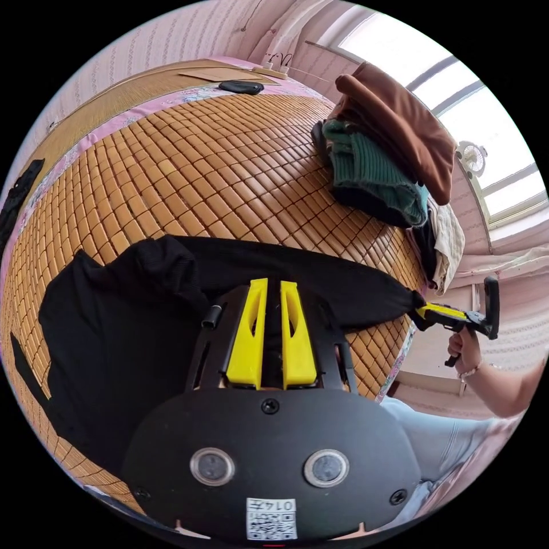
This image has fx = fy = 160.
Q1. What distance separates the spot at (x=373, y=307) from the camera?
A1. 10.5 in.

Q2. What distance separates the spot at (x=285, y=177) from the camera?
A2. 10.3 in.

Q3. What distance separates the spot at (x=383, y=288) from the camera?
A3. 11.0 in.

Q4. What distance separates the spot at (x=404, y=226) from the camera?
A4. 12.0 in.

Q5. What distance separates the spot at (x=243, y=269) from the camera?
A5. 8.1 in.

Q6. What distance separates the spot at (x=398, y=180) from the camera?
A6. 7.7 in.

